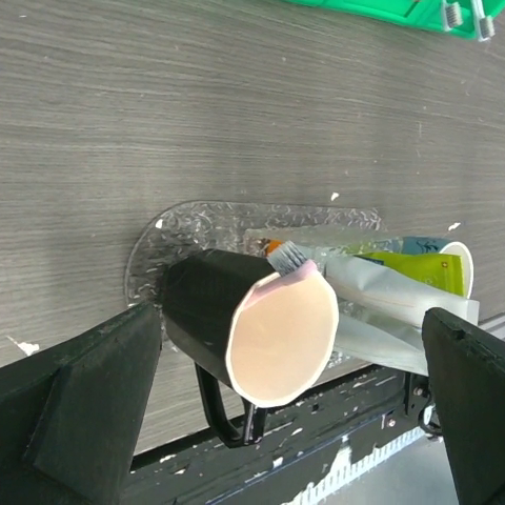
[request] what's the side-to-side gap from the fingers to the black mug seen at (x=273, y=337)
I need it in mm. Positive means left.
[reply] 12
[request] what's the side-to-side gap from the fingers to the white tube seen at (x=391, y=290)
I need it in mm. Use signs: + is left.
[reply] -66
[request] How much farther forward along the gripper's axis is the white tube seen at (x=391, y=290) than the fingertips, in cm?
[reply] 9.7
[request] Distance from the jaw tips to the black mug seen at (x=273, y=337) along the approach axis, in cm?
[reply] 5.2
